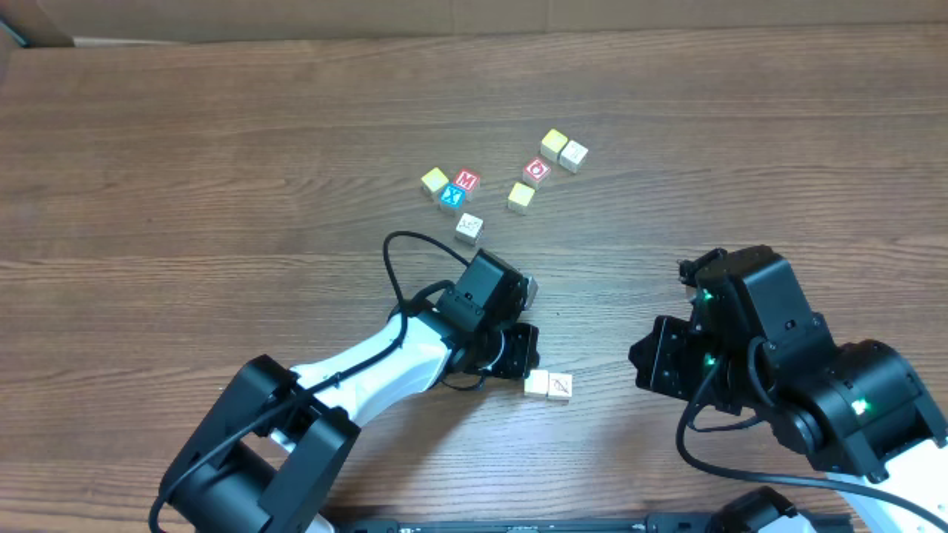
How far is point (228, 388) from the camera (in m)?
0.460
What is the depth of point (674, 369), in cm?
57.9
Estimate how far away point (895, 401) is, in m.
0.416
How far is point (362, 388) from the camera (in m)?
0.507
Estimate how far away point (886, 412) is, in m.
0.414
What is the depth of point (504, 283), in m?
0.714
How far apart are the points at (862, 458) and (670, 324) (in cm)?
19.5
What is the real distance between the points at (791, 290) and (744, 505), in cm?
33.6
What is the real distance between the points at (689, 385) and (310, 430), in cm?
31.7
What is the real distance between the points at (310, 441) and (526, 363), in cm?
37.3
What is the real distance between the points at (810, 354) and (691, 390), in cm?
12.3
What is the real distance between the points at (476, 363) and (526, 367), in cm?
6.2
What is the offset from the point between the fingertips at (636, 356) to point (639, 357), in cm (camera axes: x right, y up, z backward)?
-0.1, 0.1, 1.5
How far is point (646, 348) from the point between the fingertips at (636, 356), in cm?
3.0
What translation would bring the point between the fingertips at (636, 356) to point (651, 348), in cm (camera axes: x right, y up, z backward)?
0.7, 1.1, 2.9
